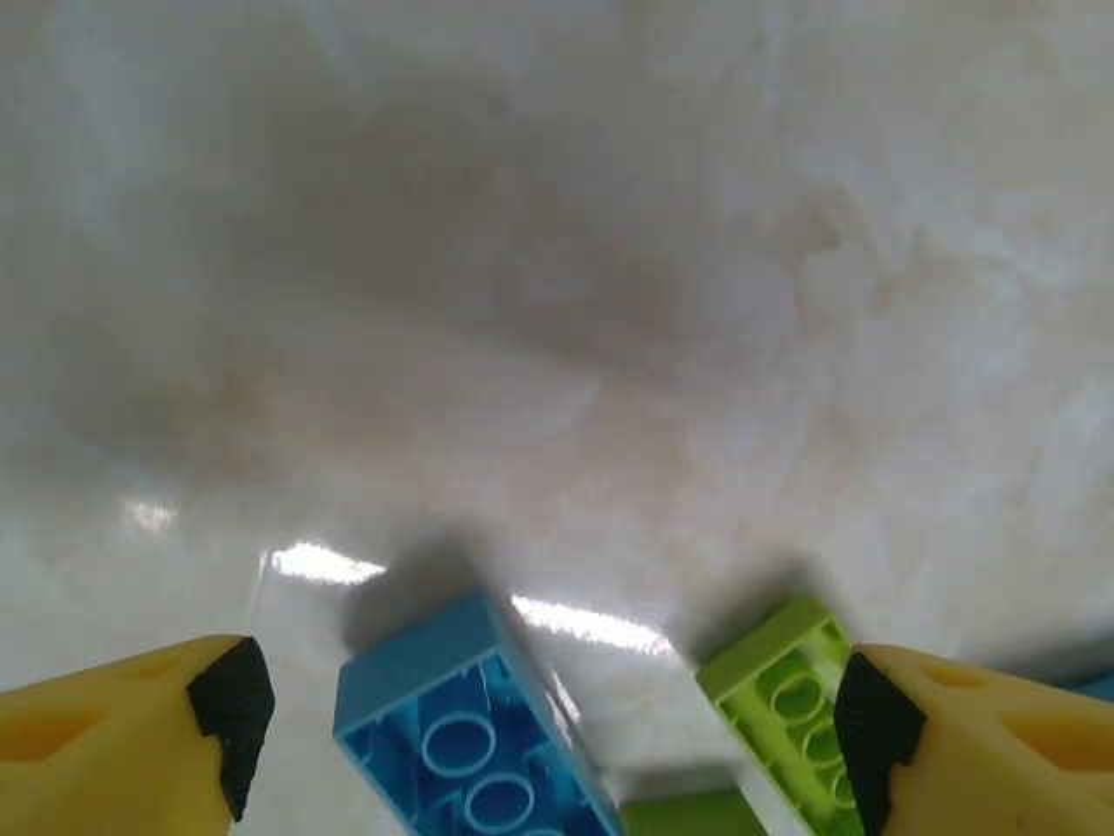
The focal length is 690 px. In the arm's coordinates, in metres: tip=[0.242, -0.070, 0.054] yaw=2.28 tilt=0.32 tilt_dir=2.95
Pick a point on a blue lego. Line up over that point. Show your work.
Blue lego: at (462, 732)
Where the gripper would land: (494, 542)
Error right in the image: about -0.010 m
Error up in the image: about -0.030 m
Image right, in the arm's axes = (cos(yaw), sin(yaw)) = (cos(2.28), sin(2.28)) = (-0.651, 0.759)
Image up, in the arm's axes = (-sin(yaw), cos(yaw)) = (-0.759, -0.651)
Move = error right * image right + error up * image up = -0.010 * (-0.651, 0.759) + (-0.030) * (-0.759, -0.651) = (0.029, 0.012) m
Goal = tip + move = (0.242, -0.070) + (0.029, 0.012) = (0.271, -0.058) m
Distance to move = sqrt(0.029^2 + 0.012^2) = 0.031 m
Lined up already (within 0.02 m)? 0.031 >= 0.02, so no
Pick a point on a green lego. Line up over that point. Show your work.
Green lego: at (784, 688)
Where the gripper would land: (494, 542)
Error right in the image: about 0.062 m
Error up in the image: about -0.037 m
Image right, in the arm's axes = (cos(yaw), sin(yaw)) = (cos(2.28), sin(2.28)) = (-0.651, 0.759)
Image up, in the arm's axes = (-sin(yaw), cos(yaw)) = (-0.759, -0.651)
Move = error right * image right + error up * image up = 0.062 * (-0.651, 0.759) + (-0.037) * (-0.759, -0.651) = (-0.012, 0.071) m
Goal = tip + move = (0.242, -0.070) + (-0.012, 0.071) = (0.230, 0.001) m
Distance to move = sqrt((-0.012)^2 + 0.071^2) = 0.072 m
Lined up already (within 0.02 m)? 0.072 >= 0.02, so no
